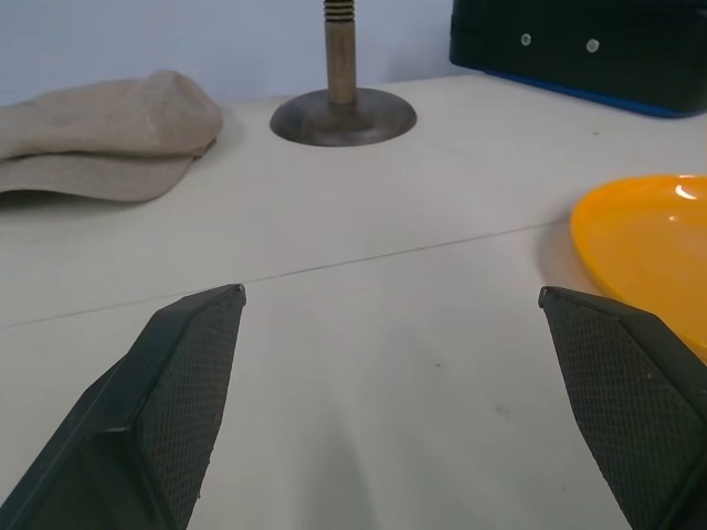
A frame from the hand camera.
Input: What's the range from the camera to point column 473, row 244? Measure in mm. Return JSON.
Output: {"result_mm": 280}
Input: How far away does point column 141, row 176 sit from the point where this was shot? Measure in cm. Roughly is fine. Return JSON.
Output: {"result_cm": 34}
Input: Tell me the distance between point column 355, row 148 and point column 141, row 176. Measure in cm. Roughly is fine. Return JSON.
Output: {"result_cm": 19}
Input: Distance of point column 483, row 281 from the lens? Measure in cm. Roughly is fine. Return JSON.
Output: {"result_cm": 25}
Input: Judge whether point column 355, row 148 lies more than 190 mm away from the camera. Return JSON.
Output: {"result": true}
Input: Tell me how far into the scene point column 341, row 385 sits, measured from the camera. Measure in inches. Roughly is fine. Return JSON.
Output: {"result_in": 8}
